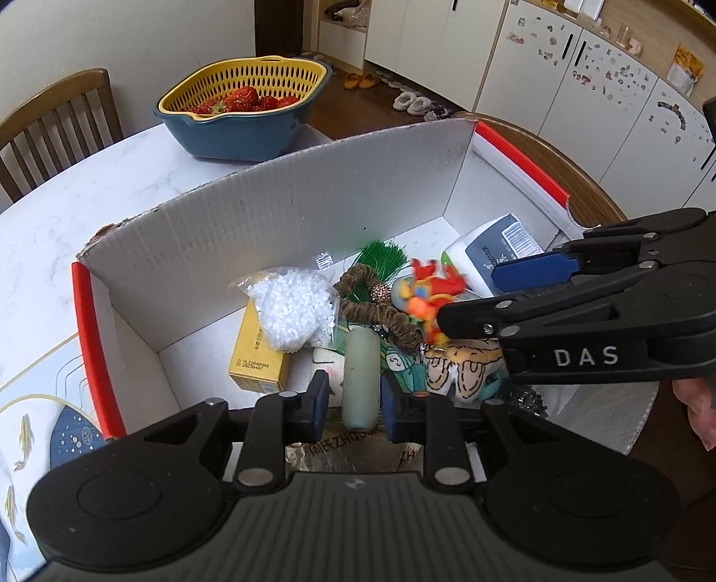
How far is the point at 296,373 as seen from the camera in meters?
0.20

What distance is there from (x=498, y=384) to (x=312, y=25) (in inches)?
122.13

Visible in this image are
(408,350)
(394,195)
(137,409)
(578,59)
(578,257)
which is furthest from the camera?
(578,59)

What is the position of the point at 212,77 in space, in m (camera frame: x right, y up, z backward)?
(-0.182, 0.284, -0.333)

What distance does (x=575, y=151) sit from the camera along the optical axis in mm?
1272

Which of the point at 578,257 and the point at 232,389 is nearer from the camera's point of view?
the point at 578,257

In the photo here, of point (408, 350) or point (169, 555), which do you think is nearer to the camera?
point (169, 555)

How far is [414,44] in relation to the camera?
5.395 ft

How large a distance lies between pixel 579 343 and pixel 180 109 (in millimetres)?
410

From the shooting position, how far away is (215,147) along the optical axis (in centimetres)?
29.3

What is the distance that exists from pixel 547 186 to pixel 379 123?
1902mm

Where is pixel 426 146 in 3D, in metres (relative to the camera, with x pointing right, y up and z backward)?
(0.051, 0.108, -0.217)

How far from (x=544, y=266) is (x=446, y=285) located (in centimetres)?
5.8

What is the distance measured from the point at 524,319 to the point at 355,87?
2.52 m

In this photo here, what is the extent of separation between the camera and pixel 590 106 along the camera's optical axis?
1076 mm

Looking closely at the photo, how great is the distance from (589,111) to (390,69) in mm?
1392

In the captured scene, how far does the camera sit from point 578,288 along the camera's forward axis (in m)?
0.10

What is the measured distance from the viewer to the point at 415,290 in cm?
19.3

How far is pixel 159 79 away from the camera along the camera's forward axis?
77.6 centimetres

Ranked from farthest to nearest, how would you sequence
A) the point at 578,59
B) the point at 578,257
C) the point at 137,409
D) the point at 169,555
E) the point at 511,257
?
1. the point at 578,59
2. the point at 511,257
3. the point at 578,257
4. the point at 137,409
5. the point at 169,555

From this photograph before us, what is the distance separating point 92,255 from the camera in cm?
12.6

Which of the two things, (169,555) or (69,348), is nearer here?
(169,555)

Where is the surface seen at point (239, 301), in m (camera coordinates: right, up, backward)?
(-0.082, -0.002, -0.228)
